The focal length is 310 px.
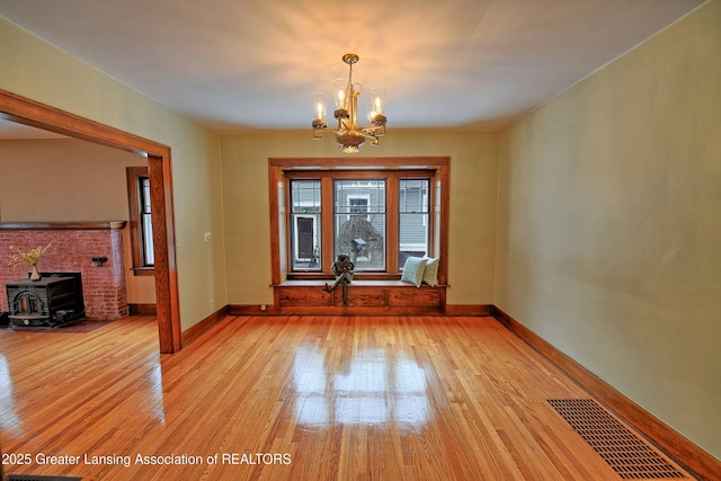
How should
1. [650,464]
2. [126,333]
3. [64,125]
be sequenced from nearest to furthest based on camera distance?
[650,464] < [64,125] < [126,333]

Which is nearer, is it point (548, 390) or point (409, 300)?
point (548, 390)

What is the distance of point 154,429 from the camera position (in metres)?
2.14

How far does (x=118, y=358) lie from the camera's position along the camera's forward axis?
323 centimetres

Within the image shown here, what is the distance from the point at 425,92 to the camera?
2910mm

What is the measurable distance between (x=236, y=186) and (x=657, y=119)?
4423 mm

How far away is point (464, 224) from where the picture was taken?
438 cm

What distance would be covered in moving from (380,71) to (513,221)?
256 centimetres

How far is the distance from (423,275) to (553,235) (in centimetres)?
184

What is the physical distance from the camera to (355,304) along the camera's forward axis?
4.57 metres

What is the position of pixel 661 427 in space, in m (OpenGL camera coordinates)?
(1.94, -1.20, -1.99)

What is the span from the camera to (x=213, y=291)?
13.8 ft

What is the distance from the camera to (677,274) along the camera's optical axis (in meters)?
1.90

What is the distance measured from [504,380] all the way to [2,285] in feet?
21.8

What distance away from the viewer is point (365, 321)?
4.30 m

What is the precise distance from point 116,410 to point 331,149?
3.55 metres

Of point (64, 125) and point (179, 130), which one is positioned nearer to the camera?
point (64, 125)

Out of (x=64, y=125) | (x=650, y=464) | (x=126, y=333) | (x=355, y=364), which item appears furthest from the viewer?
(x=126, y=333)

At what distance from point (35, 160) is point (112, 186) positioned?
1.15 m

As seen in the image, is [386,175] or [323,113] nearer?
[323,113]

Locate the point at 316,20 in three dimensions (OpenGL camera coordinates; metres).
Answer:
(-0.26, 1.30, -1.83)

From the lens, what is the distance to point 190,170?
12.3ft

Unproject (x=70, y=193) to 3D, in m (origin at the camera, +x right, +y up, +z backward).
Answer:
(-4.25, 0.69, -4.53)
